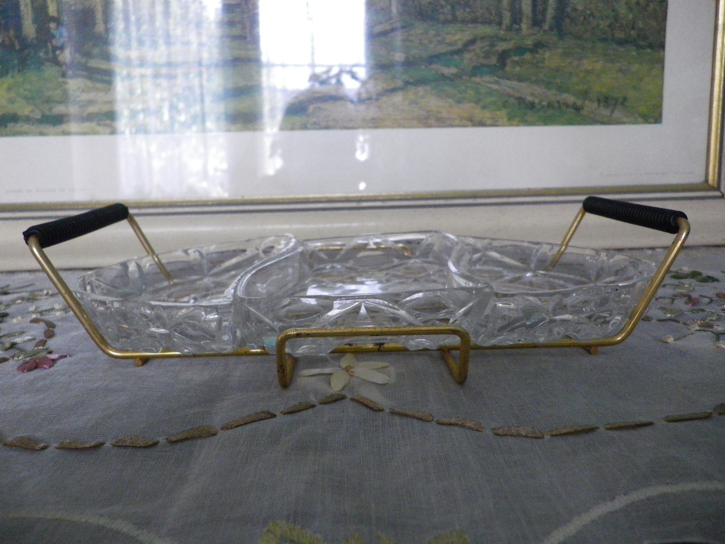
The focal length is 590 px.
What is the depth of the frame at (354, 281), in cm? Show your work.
Edges: (41, 269), (688, 231)
True size ≈ 41.8 cm
Size in pixels = √((688 - 41)² + (269 - 231)²) = 648 px
Distance = focal length × true size / size in pixels = 590 × 41.8 / 648 = 38.1 cm
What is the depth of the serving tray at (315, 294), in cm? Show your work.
Edges: (41, 269), (689, 222)
True size ≈ 41.8 cm
Size in pixels = √((689 - 41)² + (269 - 222)²) = 650 px
Distance = focal length × true size / size in pixels = 590 × 41.8 / 650 = 37.9 cm
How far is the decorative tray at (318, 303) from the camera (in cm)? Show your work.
Edges: (25, 240), (691, 227)
True size ≈ 42.9 cm
Size in pixels = √((691 - 25)² + (240 - 227)²) = 666 px
Distance = focal length × true size / size in pixels = 590 × 42.9 / 666 = 38.0 cm
